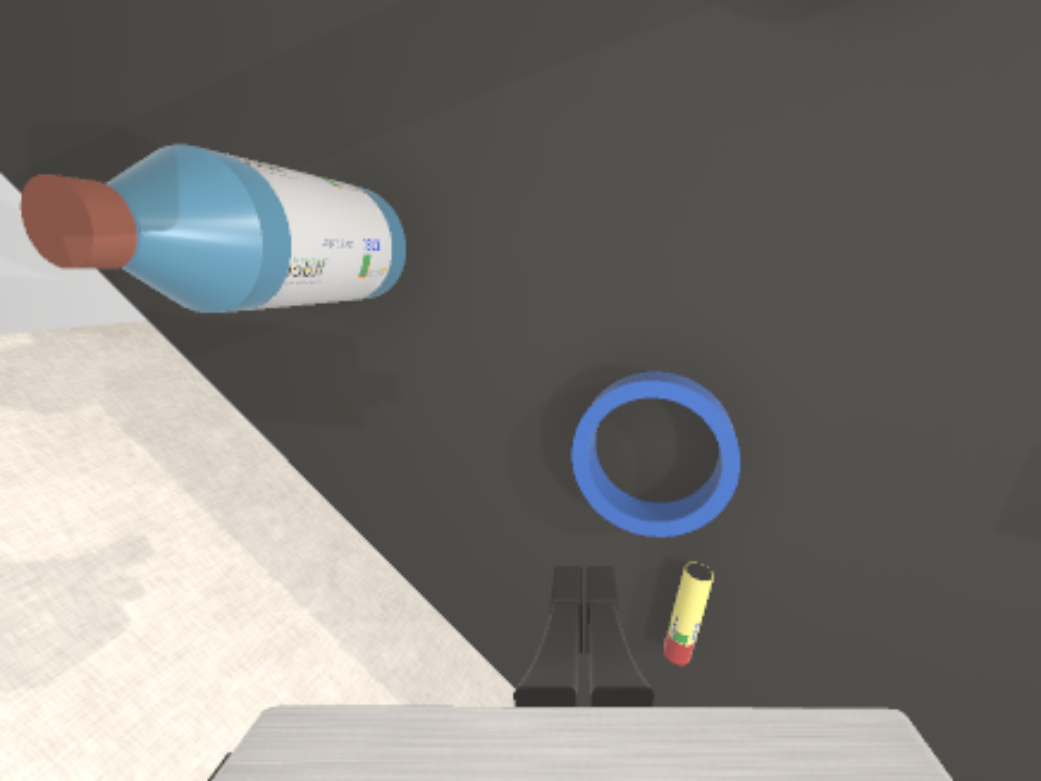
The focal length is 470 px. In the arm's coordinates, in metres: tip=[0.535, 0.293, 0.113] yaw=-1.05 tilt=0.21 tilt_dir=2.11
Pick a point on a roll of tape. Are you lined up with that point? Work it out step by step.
Roll of tape: at (641, 509)
Going straight down, the gripper lands at: (635, 428)
Gap right in the image ≈ 0.006 m
Gap up in the image ≈ -0.048 m
Image right, in the arm's axes = (cos(yaw), sin(yaw)) = (cos(-1.05), sin(-1.05)) = (0.498, -0.867)
Image up, in the arm's axes = (-sin(yaw), cos(yaw)) = (0.867, 0.498)
Move = gap right × image right + gap up × image up = 0.006 × (0.498, -0.867) + (-0.048) × (0.867, 0.498) = (-0.039, -0.029) m
Target = tip + move = (0.535, 0.293) + (-0.039, -0.029) = (0.496, 0.264) m
Length of the move = √((-0.039)² + (-0.029)²) = 0.049 m
Lined up (within 0.02 m)? 0.049 ≥ 0.02, so no
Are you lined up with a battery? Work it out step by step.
Battery: at (688, 612)
Going straight down, the gripper lands at: (635, 428)
Gap right in the image ≈ 0.038 m
Gap up in the image ≈ -0.111 m
Image right, in the arm's axes = (cos(yaw), sin(yaw)) = (cos(-1.05), sin(-1.05)) = (0.498, -0.867)
Image up, in the arm's axes = (-sin(yaw), cos(yaw)) = (0.867, 0.498)
Move = gap right × image right + gap up × image up = 0.038 × (0.498, -0.867) + (-0.111) × (0.867, 0.498) = (-0.077, -0.088) m
Target = tip + move = (0.535, 0.293) + (-0.077, -0.088) = (0.458, 0.205) m
Length of the move = √((-0.077)² + (-0.088)²) = 0.117 m
Lined up (within 0.02 m)? 0.117 ≥ 0.02, so no
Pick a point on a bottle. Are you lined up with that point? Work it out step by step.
Bottle: at (220, 230)
Going straight down, the gripper lands at: (635, 428)
Gap right in the image ≈ -0.154 m
Gap up in the image ≈ 0.111 m
Image right, in the arm's axes = (cos(yaw), sin(yaw)) = (cos(-1.05), sin(-1.05)) = (0.498, -0.867)
Image up, in the arm's axes = (-sin(yaw), cos(yaw)) = (0.867, 0.498)
Move = gap right × image right + gap up × image up = -0.154 × (0.498, -0.867) + 0.111 × (0.867, 0.498) = (0.020, 0.189) m
Target = tip + move = (0.535, 0.293) + (0.020, 0.189) = (0.555, 0.482) m
Length of the move = √(0.020² + 0.189²) = 0.190 m
Lined up (within 0.02 m)? 0.190 ≥ 0.02, so no
